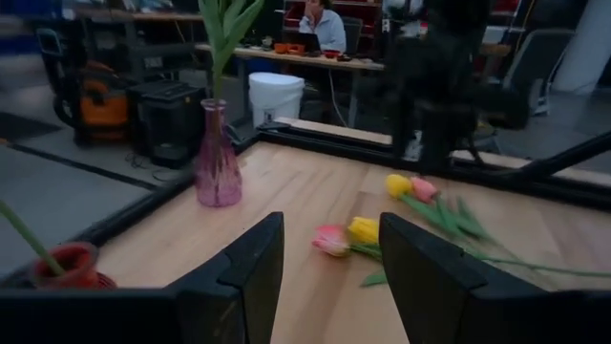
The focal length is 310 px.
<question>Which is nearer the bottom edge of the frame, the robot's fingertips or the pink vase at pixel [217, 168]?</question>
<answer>The robot's fingertips are closer to the bottom edge than the pink vase at pixel [217, 168].</answer>
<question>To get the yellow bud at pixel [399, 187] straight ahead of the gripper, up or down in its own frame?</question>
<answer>Move down.</answer>
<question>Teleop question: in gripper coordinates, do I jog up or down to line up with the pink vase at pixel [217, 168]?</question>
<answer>You'd move down.</answer>
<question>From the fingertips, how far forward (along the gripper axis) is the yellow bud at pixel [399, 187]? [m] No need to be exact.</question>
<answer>Estimated 0.35m.</answer>
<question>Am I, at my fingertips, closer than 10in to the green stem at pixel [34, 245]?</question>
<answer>Yes.</answer>
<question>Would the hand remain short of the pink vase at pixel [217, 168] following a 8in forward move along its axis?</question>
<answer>Yes.</answer>
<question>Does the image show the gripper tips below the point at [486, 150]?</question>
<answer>Yes.</answer>
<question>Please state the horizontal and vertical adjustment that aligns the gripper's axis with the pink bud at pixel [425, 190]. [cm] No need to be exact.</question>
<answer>It's 17cm to the right and 13cm down.</answer>
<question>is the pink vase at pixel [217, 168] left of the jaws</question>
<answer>Yes.</answer>
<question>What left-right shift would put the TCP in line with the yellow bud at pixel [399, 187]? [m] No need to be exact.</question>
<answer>Just about 0.13m to the right.</answer>
